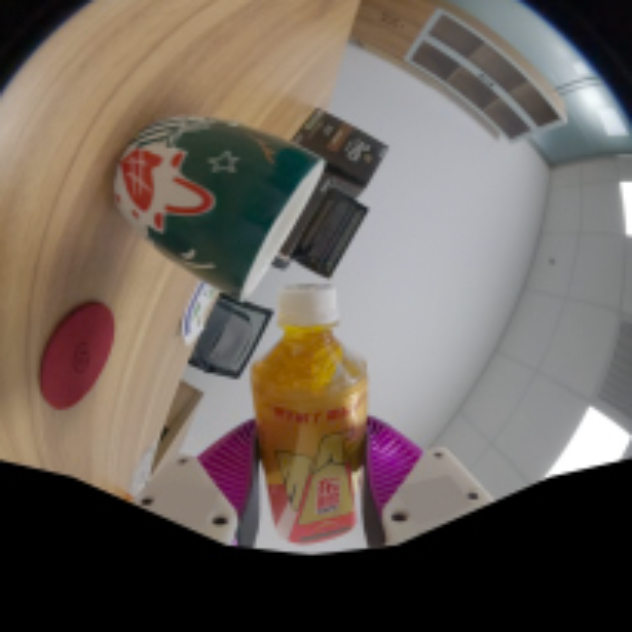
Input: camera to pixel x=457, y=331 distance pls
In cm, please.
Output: Roughly 174.9 centimetres from the viewpoint.
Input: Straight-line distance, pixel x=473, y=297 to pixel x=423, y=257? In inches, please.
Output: My estimate is 20.0 inches.
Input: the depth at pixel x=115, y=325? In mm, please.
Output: I'd say 185 millimetres.
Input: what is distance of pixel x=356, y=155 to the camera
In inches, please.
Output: Close to 15.6 inches.
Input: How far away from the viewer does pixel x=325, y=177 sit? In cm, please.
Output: It's roughly 39.0 centimetres from the lens.
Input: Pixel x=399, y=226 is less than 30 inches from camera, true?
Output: no
